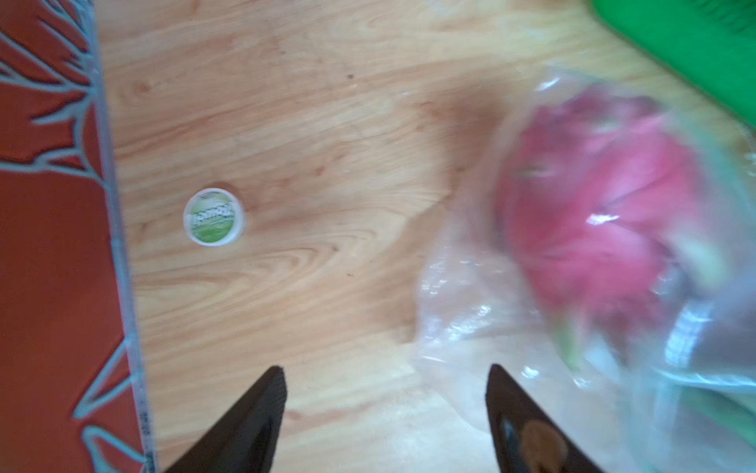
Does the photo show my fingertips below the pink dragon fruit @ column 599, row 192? Yes
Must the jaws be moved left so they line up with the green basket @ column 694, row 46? No
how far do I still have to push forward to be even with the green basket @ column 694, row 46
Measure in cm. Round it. Approximately 19 cm
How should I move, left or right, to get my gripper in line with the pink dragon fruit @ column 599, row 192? Right
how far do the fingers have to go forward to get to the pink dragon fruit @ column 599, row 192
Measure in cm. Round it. Approximately 6 cm
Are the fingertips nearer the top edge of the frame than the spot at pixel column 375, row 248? No
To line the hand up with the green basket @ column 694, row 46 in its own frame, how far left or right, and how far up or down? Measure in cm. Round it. 26 cm right; 12 cm up
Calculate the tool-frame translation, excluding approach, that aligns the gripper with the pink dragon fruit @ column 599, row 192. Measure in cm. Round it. 10 cm right; 5 cm up
